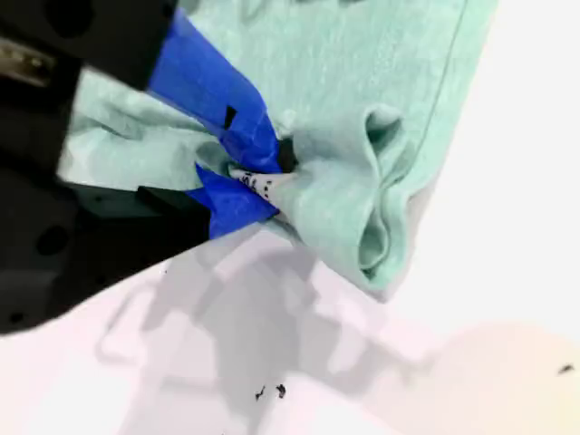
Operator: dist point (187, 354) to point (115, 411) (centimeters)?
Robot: 3.4 cm.
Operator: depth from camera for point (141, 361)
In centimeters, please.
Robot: 13.9 cm.
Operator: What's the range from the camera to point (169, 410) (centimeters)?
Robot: 13.0 cm.
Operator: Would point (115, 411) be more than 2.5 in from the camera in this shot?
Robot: Yes.
